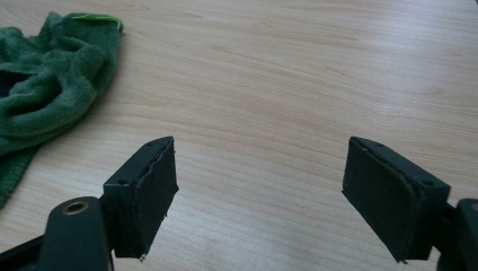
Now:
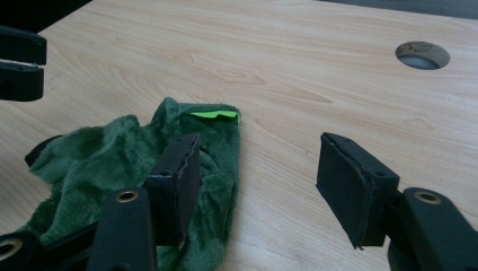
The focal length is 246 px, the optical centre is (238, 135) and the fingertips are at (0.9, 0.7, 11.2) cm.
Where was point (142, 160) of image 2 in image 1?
[25, 56]
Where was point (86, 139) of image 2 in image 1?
out of view
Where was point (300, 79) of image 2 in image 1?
[180, 5]
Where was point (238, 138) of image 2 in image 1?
[116, 35]
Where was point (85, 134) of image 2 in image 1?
out of view
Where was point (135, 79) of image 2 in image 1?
[24, 12]
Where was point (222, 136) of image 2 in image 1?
[101, 30]
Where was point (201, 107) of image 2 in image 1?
[82, 14]
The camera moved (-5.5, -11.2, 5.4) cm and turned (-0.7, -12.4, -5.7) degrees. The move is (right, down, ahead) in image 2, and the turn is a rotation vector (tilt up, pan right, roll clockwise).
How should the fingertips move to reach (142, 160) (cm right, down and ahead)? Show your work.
In image 1: (25, 56)
Lens distortion: small
With the camera's turn undone = (25, 56) rotated by (0.7, 12.4, 5.7) degrees = (111, 48)
Parallax in y = 48 - 160 = -112 px
Pixels from centre = 48 - 135 = -87 px
Depth = (focal length * move down - pixels from centre * move ahead) / parallax = (246 * (-11.2) - (-87) * 5.4) / (-112) = (-2755.2 - (-469.8)) / (-112) = -2285.4 / (-112) = 20.4 cm
Right of the camera = (x - centre x) * depth / focal length = (142 - 238) * 20.4 / 246 = -8.0 cm
Down from the camera = (y - centre y) * depth / focal length = (160 - 135) * 20.4 / 246 = 2.1 cm
Offset = (right, down, depth) - fingertips = (-8.0, 2.1, 20.4) - (0.9, 0.7, 11.2) = (-8.9, 1.4, 9.2) cm
Between the fingers? no
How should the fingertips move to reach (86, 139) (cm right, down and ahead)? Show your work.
In image 1: out of view, so can't triangulate
Depth ≈ 20.8 cm
Right of the camera ≈ -13.0 cm
Down from the camera ≈ 0.4 cm
Offset = (right, down, depth) - fingertips = (-13.0, 0.4, 20.8) - (0.9, 0.7, 11.2) = (-13.9, -0.3, 9.6) cm
Between the fingers? no
